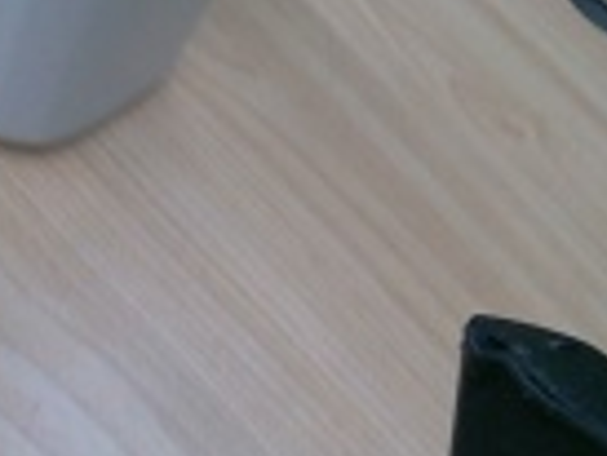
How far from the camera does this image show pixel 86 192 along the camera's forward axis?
0.222 metres

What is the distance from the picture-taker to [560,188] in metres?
0.306

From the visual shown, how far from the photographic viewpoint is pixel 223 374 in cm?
21.5

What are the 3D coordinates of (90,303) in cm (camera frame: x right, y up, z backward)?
(-4.7, -1.6, -20.7)

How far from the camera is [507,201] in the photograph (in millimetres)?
291

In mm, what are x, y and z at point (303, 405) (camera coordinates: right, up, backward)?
(-1, -40, -220)

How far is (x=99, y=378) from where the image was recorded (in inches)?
7.82

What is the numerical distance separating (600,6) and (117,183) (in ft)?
0.763

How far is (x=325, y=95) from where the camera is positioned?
28.0 cm

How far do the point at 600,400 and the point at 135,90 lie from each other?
169mm

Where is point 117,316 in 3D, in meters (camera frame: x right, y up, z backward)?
(-0.041, -0.019, -0.209)

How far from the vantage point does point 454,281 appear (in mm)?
264

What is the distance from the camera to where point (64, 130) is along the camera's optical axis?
22.0 centimetres

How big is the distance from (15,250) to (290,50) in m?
0.111

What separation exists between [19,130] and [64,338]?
0.164ft

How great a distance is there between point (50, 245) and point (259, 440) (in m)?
0.063

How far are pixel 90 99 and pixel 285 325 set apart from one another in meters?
0.069

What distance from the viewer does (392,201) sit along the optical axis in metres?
0.270
